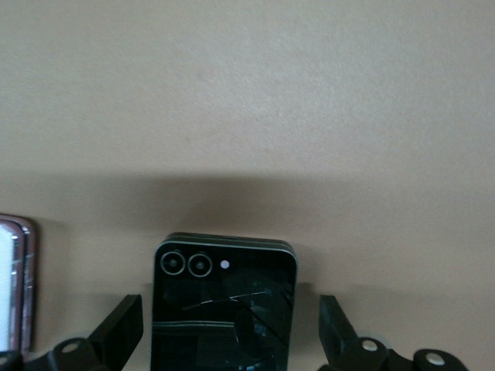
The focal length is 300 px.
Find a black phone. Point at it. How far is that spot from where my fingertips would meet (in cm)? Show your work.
Where the fingertips would meet: pixel (231, 302), depth ≈ 16.4 cm
Black phone: pixel (224, 289), depth ≈ 14.7 cm
Ahead = object depth - fingertip depth = 14.7 - 16.4 = -1.7 cm
Right of the fingertips ≈ -0.2 cm
Down from the fingertips ≈ -1.3 cm
Straight-line distance = √(ahead² + right² + down²) = √((-1.7)² + (-0.2)² + (-1.3)²) = 2.1 cm
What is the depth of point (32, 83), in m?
0.145
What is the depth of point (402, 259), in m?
0.161
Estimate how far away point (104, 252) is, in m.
0.158
